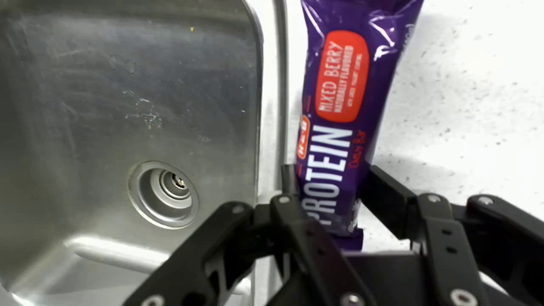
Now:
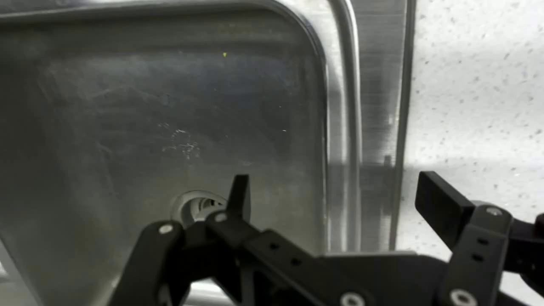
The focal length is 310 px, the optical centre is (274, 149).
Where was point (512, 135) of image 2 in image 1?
[424, 131]
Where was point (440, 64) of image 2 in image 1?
hidden
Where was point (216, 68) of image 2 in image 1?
[183, 42]
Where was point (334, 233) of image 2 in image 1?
hidden
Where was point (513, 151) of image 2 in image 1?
[424, 147]
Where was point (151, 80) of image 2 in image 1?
[119, 45]
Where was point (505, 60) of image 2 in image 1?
[420, 58]
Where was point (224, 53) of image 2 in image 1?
[192, 28]
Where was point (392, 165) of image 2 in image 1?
hidden
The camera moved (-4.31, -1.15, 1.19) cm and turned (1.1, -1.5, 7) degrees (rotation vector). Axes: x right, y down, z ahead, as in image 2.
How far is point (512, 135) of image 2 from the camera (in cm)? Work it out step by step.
Same point in image 1: (424, 131)
Lens distortion: small
Without the rotation = (424, 131) rotated by (-1.1, 1.5, -7) degrees = (431, 118)
Disparity in x = 431 − 512 = -81 px
Pixels from centre = 431 − 274 = 157 px
Depth = (focal length × move right − pixels from centre × move ahead) ÷ disparity = (310 × (-4.31) − 157 × 1.19) ÷ (-81) = (-1336.1 − 186.83) ÷ (-81) = -1522.93 ÷ (-81) = 18.8 cm
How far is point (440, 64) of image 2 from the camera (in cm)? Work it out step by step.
Same point in image 1: hidden, so can't triangulate
Depth by eye ≈ 18.0 cm
